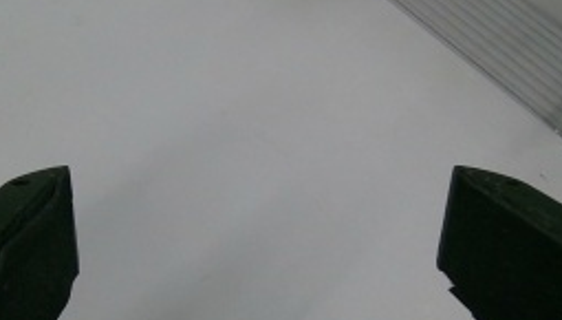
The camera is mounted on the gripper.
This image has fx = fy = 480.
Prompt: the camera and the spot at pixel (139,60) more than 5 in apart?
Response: Yes

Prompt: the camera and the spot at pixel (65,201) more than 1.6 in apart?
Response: Yes

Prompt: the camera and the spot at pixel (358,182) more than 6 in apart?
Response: Yes

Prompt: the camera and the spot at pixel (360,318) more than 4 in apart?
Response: Yes

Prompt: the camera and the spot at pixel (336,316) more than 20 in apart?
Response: No

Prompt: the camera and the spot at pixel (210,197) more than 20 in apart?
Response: No

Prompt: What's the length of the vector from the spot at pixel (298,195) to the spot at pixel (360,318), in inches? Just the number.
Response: 2.6

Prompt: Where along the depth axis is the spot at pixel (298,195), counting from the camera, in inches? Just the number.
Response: 9.5

